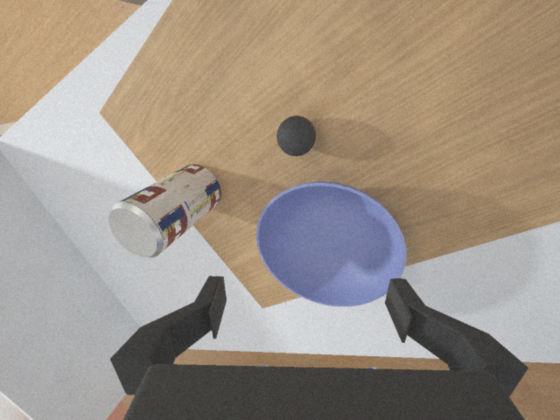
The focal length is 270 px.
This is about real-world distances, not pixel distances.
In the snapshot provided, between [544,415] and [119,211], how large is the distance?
2.37 m

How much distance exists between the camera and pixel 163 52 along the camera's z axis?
29.4cm

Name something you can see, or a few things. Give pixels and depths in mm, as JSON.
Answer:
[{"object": "ball", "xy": [296, 136], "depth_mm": 250}, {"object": "can", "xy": [164, 210], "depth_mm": 266}, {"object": "bowl", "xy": [331, 243], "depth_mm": 335}]

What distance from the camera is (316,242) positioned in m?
0.34

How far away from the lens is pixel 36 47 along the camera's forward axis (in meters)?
1.47

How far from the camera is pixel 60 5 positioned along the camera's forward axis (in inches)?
51.19

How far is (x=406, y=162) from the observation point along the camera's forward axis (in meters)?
0.27

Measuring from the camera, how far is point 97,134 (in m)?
0.39

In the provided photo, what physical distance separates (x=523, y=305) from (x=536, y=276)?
42 millimetres

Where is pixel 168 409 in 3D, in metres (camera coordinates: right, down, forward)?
(-0.029, 0.053, 0.070)

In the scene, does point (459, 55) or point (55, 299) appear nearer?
point (459, 55)

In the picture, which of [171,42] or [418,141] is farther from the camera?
[171,42]

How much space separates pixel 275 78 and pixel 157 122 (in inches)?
6.69

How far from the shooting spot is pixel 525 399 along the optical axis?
1490mm

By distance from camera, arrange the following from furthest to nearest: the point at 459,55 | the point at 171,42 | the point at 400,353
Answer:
1. the point at 400,353
2. the point at 171,42
3. the point at 459,55

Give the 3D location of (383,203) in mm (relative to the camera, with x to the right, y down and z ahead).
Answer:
(114, -7, 292)

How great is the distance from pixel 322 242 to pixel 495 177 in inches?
7.38

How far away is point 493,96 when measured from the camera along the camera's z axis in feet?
0.72
